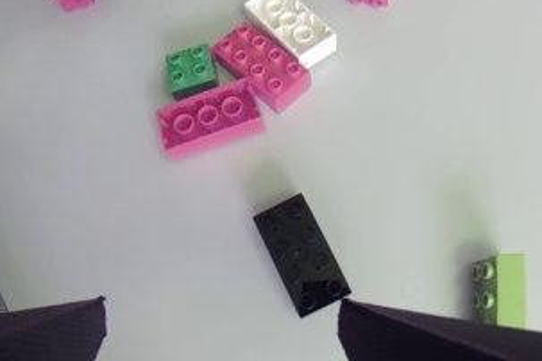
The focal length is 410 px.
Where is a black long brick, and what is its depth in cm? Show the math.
Pixel: (299, 251)
Edge pixels: (275, 204), (326, 307)
Span in pixels = sqrt((326 - 275)**2 + (307 - 204)**2) = 115 px
Real span ~ 6.4 cm
Depth = focal length * real span / span in pixels = 410 * 6.4 / 115 = 22.8 cm
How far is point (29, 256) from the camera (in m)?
0.280
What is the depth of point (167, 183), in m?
0.267
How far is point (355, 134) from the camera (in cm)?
24.6
